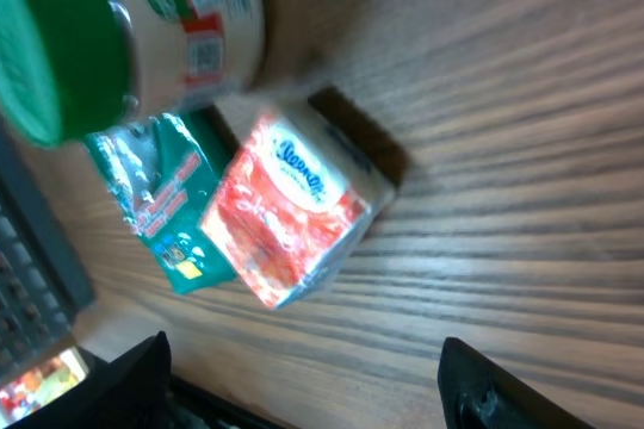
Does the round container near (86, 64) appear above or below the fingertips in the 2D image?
Above.
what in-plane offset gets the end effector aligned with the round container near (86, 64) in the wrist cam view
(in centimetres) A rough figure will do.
6 cm to the left, 6 cm up.
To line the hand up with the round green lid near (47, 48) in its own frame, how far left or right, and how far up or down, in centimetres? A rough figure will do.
7 cm to the left, 7 cm up.
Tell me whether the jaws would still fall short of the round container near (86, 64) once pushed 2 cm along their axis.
Yes.
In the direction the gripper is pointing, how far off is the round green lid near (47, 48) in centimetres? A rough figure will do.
3 cm.
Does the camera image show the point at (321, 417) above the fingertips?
No.
